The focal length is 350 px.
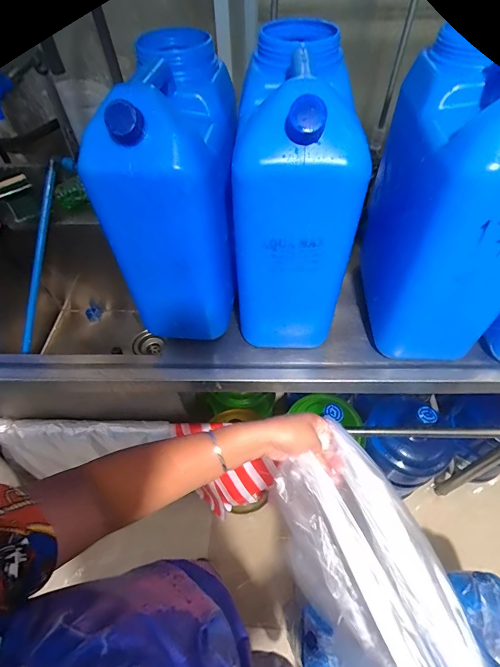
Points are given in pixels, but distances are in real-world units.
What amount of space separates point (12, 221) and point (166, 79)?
91.6cm

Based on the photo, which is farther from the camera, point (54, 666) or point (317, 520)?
point (317, 520)

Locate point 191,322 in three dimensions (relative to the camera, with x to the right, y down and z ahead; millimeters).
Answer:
(-114, -21, 676)

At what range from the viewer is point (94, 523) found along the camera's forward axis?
363 millimetres

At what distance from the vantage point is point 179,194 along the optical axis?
0.471 meters

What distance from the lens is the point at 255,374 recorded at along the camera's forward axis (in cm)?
65.8

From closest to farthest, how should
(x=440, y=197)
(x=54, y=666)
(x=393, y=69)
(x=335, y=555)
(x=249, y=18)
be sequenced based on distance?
(x=54, y=666) < (x=440, y=197) < (x=335, y=555) < (x=393, y=69) < (x=249, y=18)

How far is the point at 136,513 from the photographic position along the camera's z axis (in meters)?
0.387

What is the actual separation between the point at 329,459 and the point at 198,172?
0.419 m

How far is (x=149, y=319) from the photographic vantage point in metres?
0.652

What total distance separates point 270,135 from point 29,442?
0.968m

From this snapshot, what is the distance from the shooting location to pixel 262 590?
129.6 centimetres

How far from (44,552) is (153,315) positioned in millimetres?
442

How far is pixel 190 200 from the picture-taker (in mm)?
487

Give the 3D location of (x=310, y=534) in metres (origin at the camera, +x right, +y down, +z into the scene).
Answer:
(0.080, 0.267, 0.464)

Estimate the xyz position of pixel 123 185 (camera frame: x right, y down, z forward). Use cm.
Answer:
(-16.0, -18.7, 44.0)

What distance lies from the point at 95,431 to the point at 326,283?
733 mm

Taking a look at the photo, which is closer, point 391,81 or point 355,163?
point 355,163

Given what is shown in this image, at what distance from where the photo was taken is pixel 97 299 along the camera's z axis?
1.451 meters

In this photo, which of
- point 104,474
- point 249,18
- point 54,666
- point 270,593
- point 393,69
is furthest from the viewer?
point 270,593

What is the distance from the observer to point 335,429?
48.8 cm

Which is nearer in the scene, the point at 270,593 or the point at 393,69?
the point at 393,69

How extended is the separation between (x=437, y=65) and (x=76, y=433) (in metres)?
1.060
